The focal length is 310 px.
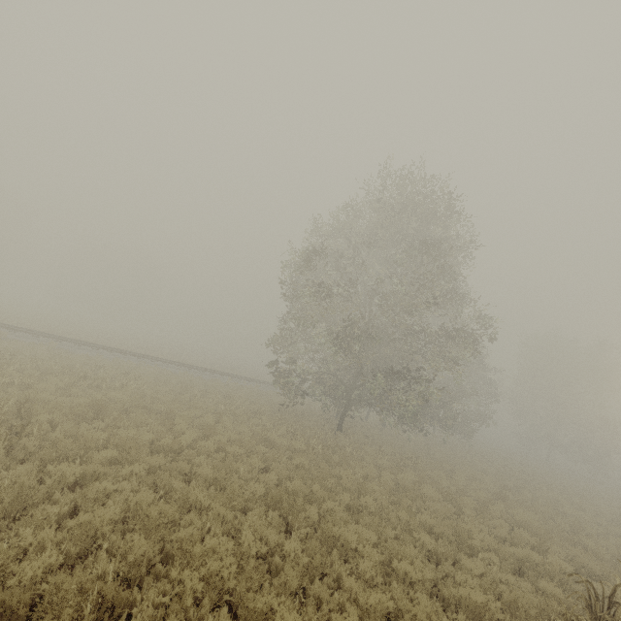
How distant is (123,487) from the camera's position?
7367mm

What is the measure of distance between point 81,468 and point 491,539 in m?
11.8

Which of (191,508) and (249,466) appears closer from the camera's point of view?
(191,508)

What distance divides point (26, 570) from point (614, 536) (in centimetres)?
2355

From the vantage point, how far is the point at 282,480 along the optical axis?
10609 millimetres

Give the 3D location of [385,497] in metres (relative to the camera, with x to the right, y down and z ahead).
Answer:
(2.75, 6.84, 11.37)

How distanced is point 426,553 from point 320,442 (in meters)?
7.57

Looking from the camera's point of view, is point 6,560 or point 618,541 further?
point 618,541

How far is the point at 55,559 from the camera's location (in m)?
4.54

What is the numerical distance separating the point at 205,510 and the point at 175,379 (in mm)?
16941

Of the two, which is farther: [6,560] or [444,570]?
[444,570]

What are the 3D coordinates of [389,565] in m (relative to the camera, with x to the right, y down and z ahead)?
(1.94, 6.26, 7.64)

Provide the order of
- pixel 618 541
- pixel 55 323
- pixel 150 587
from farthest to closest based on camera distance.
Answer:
pixel 55 323 > pixel 618 541 > pixel 150 587

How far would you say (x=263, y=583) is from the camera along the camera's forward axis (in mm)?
5895

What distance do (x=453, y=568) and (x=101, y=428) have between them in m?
11.4

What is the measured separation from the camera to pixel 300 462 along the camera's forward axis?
12.3m

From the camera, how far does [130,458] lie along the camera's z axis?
8.45 metres

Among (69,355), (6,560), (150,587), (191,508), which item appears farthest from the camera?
(69,355)

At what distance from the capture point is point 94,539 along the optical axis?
5414 mm

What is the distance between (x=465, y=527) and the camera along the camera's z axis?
1023 centimetres
